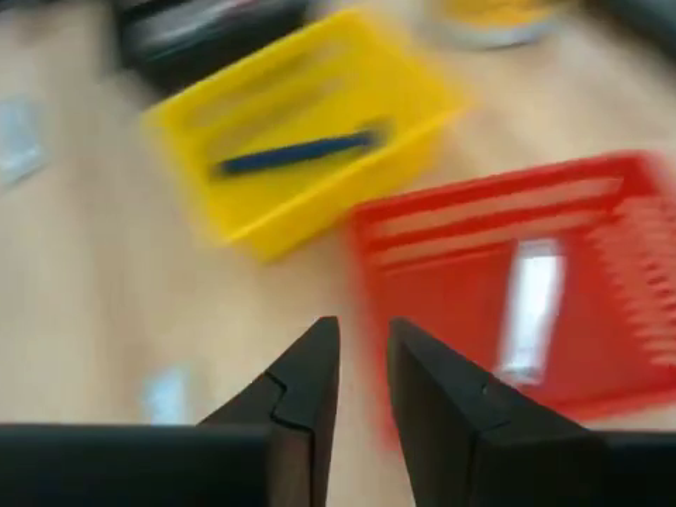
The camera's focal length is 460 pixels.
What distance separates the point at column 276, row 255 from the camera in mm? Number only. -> 273
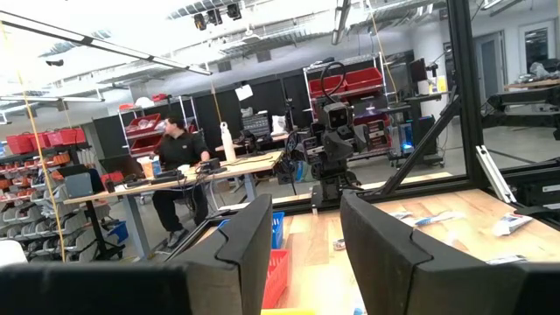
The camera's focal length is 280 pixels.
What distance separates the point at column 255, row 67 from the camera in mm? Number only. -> 4512
